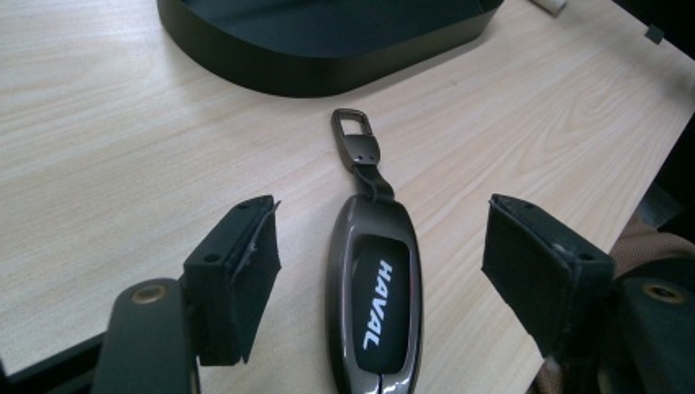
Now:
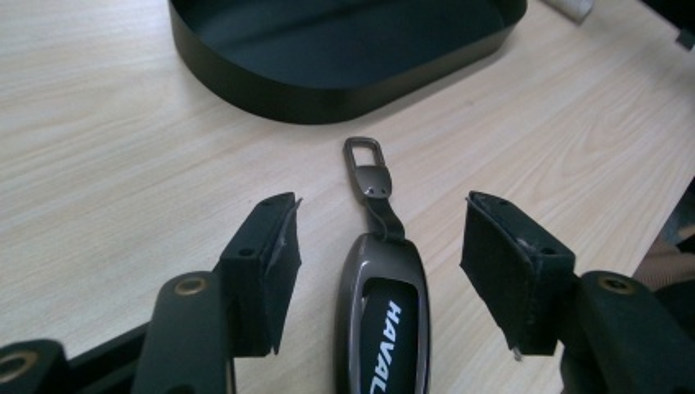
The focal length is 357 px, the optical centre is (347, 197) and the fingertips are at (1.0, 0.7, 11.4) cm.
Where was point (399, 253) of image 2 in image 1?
[389, 213]
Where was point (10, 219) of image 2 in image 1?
out of view
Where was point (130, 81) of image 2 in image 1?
[114, 51]
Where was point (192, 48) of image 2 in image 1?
[179, 19]
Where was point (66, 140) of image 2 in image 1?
[46, 104]
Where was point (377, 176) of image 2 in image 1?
[366, 145]
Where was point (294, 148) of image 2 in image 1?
[282, 119]
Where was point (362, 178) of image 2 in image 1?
[351, 147]
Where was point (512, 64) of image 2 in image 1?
[493, 50]
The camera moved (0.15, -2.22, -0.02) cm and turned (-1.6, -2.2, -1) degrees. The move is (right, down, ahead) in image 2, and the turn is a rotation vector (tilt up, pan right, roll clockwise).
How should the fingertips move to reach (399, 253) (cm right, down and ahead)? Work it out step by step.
In image 1: (389, 213)
Lens distortion: small
With the camera's turn undone = (389, 213) rotated by (1.6, 2.2, 1) degrees = (403, 204)
Parallax in y = 204 − 253 = -49 px
Pixels from centre = 204 − 197 = 7 px
Depth = (focal length × move down − pixels from centre × move ahead) / parallax = (357 × (-2.22) − 7 × (-0.02)) / (-49) = (-792.54 − (-0.14)) / (-49) = -792.4 / (-49) = 16.2 cm
Right of the camera = (x − centre x) × depth / focal length = (399 − 347) × 16.2 / 357 = 2.4 cm
Down from the camera = (y − centre y) × depth / focal length = (253 − 197) × 16.2 / 357 = 2.5 cm
From the fingertips = (right, down, depth) − fingertips = (2.4, 2.5, 16.2) − (1.0, 0.7, 11.4) = (1.4, 1.8, 4.8) cm
Between the fingers? no
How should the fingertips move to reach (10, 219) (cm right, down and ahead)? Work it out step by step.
In image 1: out of view, so can't triangulate
Estimated depth ≈ 14.3 cm
Right of the camera = (x − centre x) × depth / focal length = (10 − 347) × 14.3 / 357 = -13.5 cm
Down from the camera = (y − centre y) × depth / focal length = (219 − 197) × 14.3 / 357 = 0.9 cm
From the fingertips = (right, down, depth) − fingertips = (-13.5, 0.9, 14.3) − (1.0, 0.7, 11.4) = (-14.5, 0.2, 2.9) cm
Between the fingers? no
